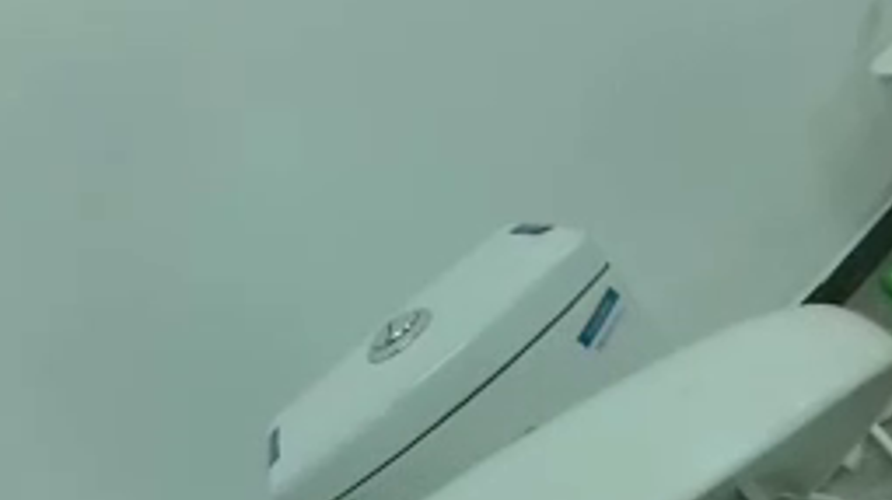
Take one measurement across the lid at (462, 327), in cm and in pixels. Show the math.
Actual span ≈ 31.7 cm
Edge pixels: (270, 481), (579, 234)
Span in the image = √((579 - 270)² + (481 - 234)²) = 396 px
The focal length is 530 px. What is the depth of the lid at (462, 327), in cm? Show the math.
Depth = focal length · actual span / span in the image = 530 · 31.7 / 396 = 42.4 cm
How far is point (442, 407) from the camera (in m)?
0.386
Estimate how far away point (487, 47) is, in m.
0.706
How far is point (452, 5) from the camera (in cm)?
68.2
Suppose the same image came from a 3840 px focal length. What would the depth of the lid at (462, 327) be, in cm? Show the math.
Depth = focal length · actual span / span in the image = 3840 · 31.7 / 396 = 307.4 cm
